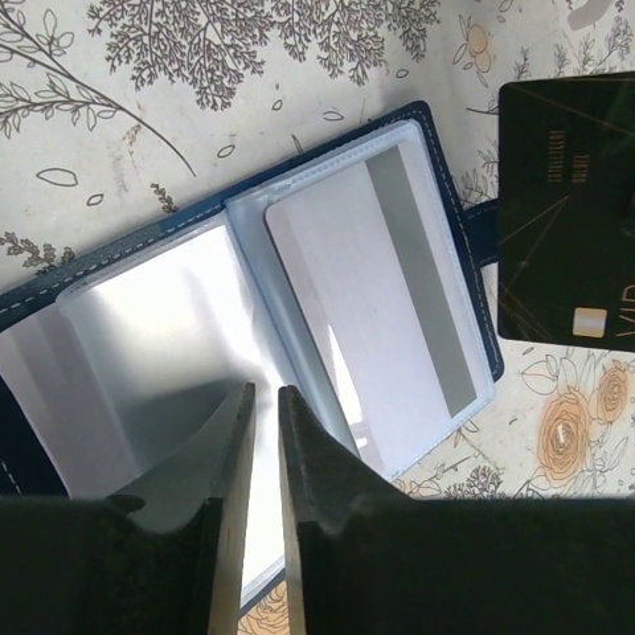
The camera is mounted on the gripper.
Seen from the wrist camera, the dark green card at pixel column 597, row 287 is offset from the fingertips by 97mm to the right.
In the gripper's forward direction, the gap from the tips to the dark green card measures 33mm.
